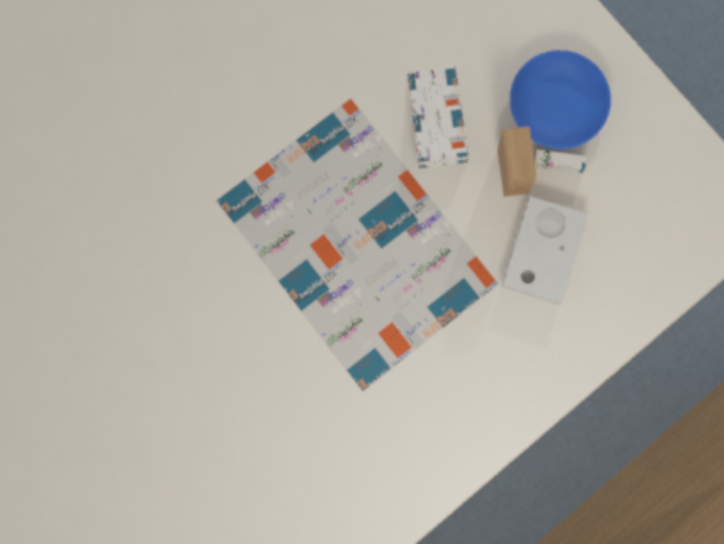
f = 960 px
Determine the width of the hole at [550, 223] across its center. Around 3.6 cm
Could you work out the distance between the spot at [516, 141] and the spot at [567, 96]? Around 15.0 cm
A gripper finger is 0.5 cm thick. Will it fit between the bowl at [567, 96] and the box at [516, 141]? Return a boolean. True
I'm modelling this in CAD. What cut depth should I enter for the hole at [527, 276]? Around 2.1 cm
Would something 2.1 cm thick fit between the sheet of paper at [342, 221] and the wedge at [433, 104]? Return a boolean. False
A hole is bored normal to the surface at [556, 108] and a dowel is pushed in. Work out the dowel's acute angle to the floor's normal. Around 0 degrees
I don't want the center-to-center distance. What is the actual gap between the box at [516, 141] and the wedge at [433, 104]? Around 3.7 cm
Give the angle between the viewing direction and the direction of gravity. Around 8 degrees
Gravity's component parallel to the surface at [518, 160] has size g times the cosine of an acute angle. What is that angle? Around 90 degrees
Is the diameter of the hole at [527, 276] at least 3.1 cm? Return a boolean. False
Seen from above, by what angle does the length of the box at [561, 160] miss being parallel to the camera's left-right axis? Around 8 degrees
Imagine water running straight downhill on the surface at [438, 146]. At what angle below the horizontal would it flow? Around 16 degrees
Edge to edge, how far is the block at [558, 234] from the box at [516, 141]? Around 0.8 cm
